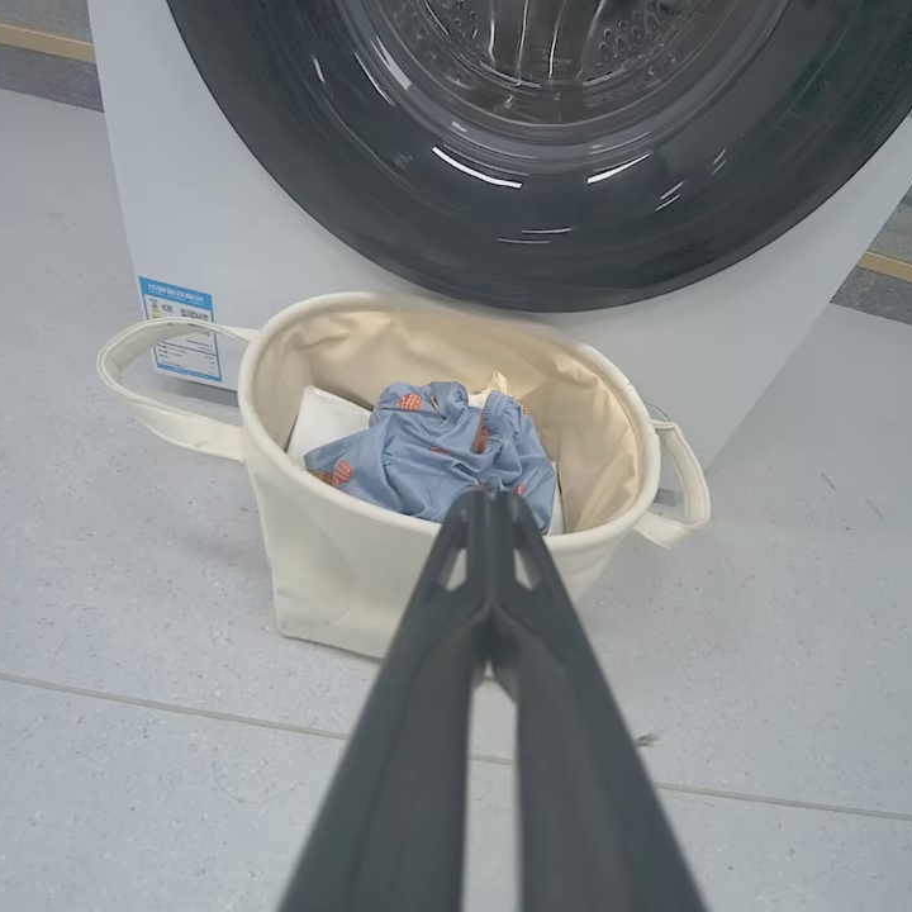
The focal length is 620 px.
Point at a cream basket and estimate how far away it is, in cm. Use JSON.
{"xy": [336, 559], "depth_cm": 43.5}
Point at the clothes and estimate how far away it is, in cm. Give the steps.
Location: (428, 449)
Opposite edges: (358, 432), (557, 477)
Apparent size = sqrt((557 - 358)**2 + (477 - 432)**2) = 204 px
True size ~ 15.3 cm
Distance = focal length * true size / apparent size = 620 * 15.3 / 204 = 46.5 cm
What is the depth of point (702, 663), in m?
0.605
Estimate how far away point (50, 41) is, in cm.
106.0
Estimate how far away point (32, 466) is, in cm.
59.1
